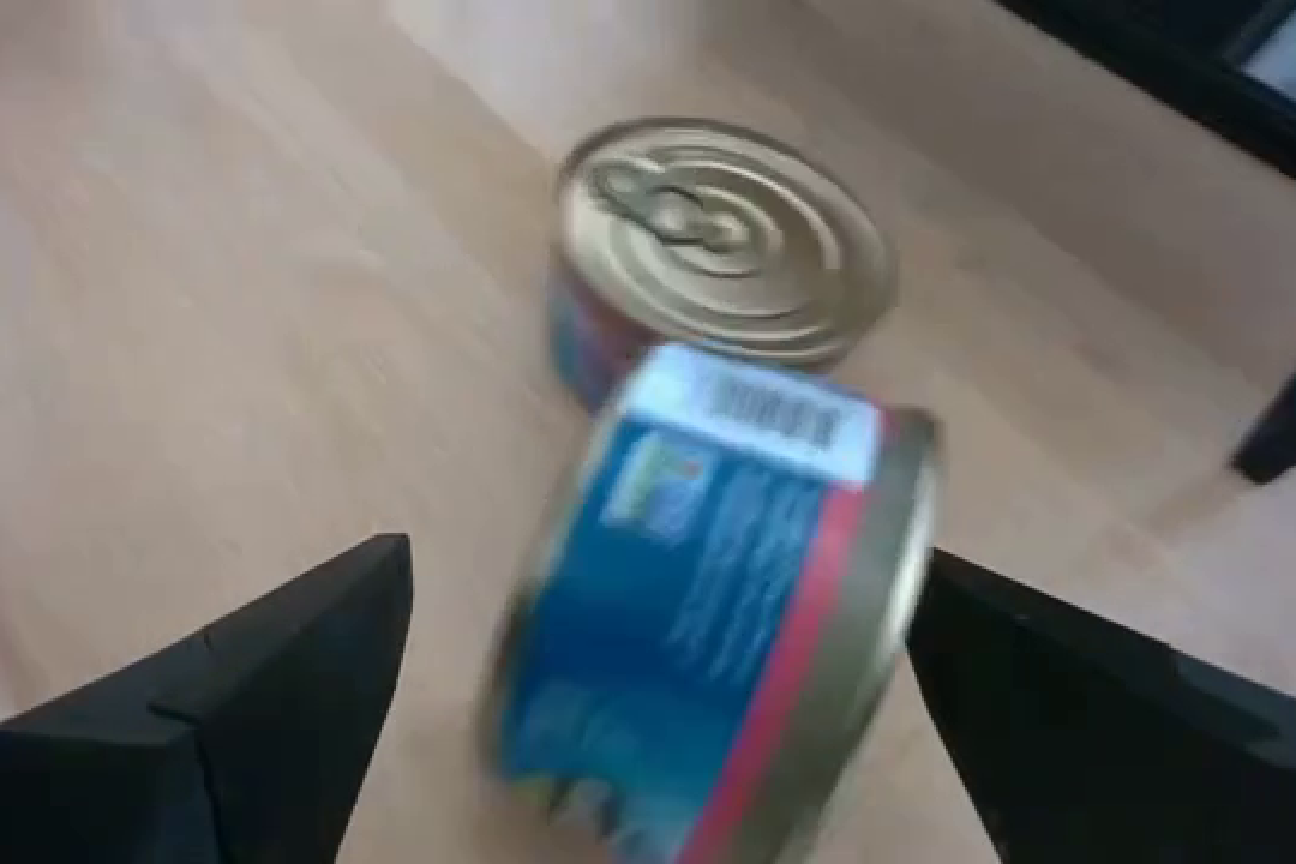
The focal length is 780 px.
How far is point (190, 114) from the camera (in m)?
0.246
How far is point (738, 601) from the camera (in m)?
0.093
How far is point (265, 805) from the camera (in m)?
0.067
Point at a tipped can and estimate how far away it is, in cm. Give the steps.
Location: (721, 601)
Opposite edges: (541, 546), (887, 682)
Size in the image = sqrt((887 - 541)^2 + (682 - 546)^2) = 372 px
Real size ≈ 4.4 cm
Distance from the camera = focal length * real size / size in the image = 780 * 4.4 / 372 = 9.2 cm
